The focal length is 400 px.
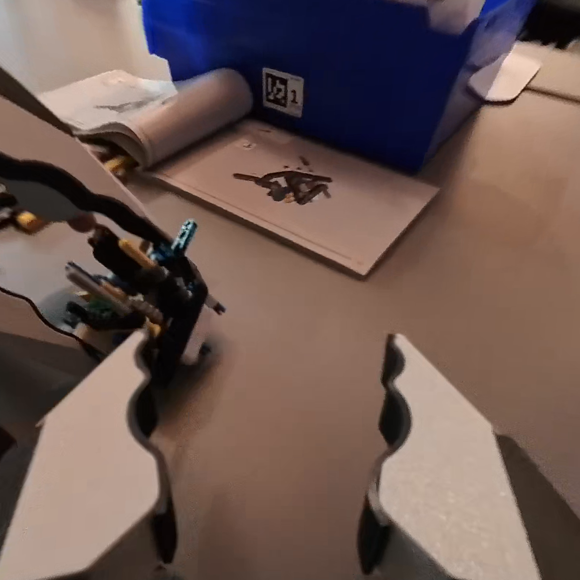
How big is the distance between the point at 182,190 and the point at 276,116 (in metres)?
0.139

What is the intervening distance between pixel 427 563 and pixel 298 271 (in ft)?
0.689

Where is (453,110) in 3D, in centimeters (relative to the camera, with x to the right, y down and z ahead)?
(12.7, -13.5, 35.8)

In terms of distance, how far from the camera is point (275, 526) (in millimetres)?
146

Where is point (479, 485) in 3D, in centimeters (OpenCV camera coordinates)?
(3.5, 3.7, 7.2)

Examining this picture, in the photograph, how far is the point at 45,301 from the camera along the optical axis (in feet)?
0.741

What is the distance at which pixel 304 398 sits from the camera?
0.628 feet

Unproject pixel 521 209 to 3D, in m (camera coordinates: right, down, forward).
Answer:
(0.173, -0.055, 0.330)

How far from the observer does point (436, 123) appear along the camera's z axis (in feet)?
1.084

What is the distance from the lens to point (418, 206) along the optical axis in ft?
1.044

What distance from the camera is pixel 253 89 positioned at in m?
0.398

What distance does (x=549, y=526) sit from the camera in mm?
64

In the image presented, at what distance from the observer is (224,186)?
32.0cm

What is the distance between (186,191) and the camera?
1.013 feet
